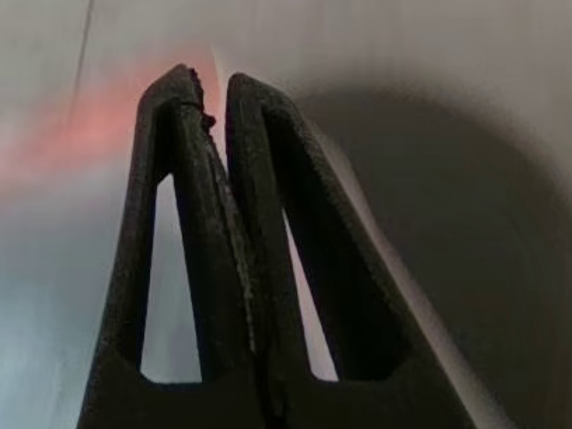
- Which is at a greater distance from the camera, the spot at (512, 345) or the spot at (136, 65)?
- the spot at (136, 65)
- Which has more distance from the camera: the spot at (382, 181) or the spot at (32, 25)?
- the spot at (32, 25)
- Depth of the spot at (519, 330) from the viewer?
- around 41.3 cm
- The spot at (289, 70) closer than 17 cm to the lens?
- no
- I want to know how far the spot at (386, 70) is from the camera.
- around 40.3 cm
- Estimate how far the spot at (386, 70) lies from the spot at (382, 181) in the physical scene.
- around 5.1 cm
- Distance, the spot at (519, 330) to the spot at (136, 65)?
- around 23.2 cm
